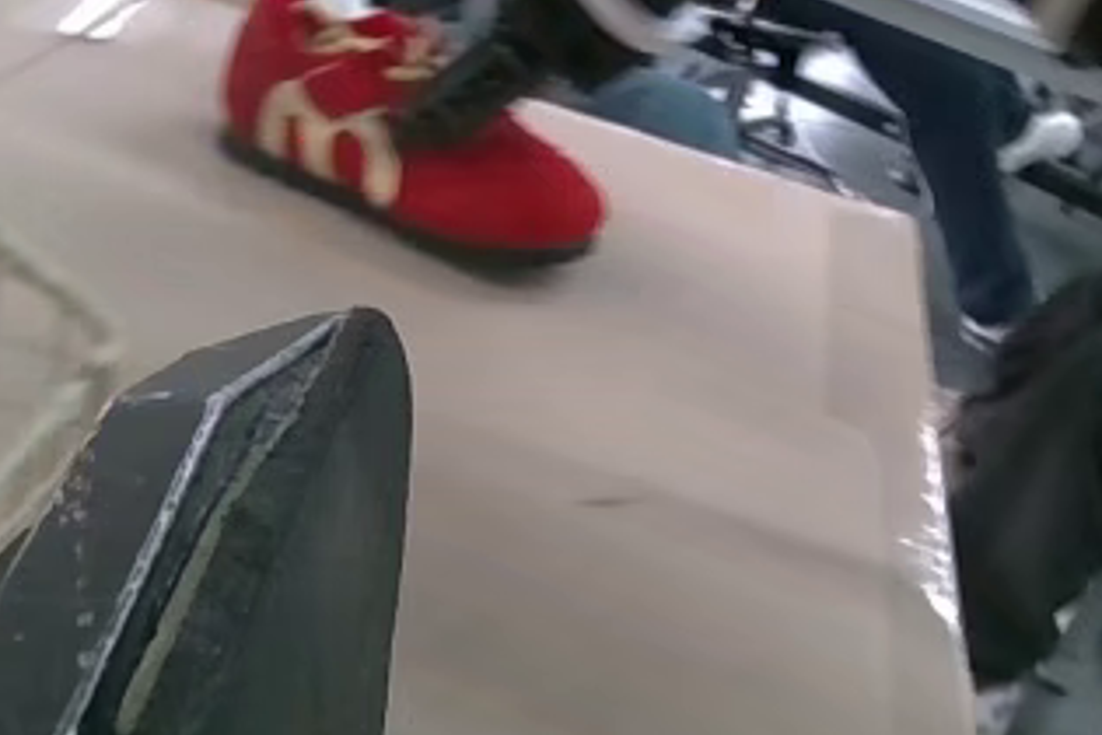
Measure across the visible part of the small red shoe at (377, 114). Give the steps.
True size: about 15.2 cm
Edge pixels: (235, 48), (600, 219)
Size in the image = sqrt((600 - 235)^2 + (219 - 48)^2) = 403 px
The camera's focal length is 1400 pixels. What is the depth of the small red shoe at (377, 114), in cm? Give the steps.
Distance = focal length * true size / size in the image = 1400 * 15.2 / 403 = 52.8 cm
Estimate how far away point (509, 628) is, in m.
0.353
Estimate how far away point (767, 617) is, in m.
0.385
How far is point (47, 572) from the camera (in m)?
0.062
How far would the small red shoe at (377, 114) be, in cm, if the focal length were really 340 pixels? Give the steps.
Distance = focal length * true size / size in the image = 340 * 15.2 / 403 = 12.8 cm
